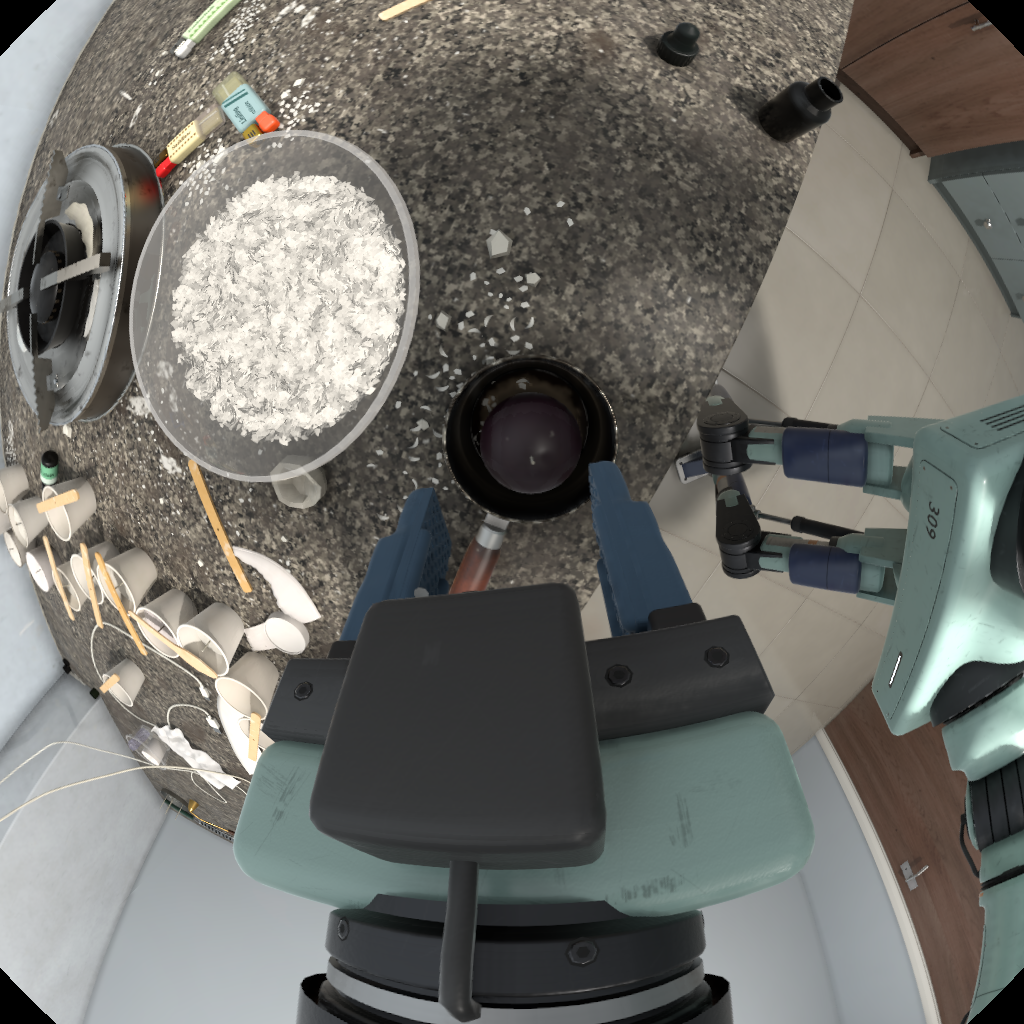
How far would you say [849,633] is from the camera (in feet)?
4.144

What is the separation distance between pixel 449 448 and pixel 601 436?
7.8 centimetres

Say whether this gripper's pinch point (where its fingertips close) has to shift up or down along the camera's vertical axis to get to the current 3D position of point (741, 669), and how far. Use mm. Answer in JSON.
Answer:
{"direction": "down", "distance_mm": 29}

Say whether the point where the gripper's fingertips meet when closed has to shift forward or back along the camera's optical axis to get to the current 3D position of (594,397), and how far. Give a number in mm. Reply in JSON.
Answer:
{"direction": "forward", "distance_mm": 40}

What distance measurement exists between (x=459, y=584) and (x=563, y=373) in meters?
0.125

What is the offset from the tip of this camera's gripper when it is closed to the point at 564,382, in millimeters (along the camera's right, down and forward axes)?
(26, -66, 52)

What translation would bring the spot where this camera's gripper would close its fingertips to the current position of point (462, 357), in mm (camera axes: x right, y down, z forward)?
(-28, -80, 51)

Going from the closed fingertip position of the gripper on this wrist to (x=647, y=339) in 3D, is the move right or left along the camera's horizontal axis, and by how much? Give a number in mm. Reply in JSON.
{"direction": "right", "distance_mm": 71}

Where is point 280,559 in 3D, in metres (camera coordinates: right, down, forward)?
(-0.168, 0.035, 0.267)

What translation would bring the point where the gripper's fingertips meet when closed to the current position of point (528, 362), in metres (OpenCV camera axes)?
(0.007, -0.073, 0.041)

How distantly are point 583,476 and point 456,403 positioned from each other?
7.9 centimetres

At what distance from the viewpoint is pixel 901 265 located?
2.260ft

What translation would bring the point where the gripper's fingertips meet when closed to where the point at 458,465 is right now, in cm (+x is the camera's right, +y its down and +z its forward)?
(-2.9, -2.1, 4.8)

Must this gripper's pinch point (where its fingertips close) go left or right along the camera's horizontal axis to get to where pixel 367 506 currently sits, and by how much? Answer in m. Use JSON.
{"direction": "left", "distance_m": 0.092}

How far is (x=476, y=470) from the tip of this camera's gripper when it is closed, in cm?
7.2

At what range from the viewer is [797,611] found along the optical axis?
120.6 cm

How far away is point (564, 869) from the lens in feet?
0.128

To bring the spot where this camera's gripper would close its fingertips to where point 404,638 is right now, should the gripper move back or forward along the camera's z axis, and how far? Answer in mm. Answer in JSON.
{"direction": "back", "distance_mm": 107}

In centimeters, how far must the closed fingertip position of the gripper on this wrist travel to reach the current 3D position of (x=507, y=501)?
6.2

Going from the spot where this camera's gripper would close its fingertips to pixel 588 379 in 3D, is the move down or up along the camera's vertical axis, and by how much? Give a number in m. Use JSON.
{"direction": "up", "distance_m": 0.057}
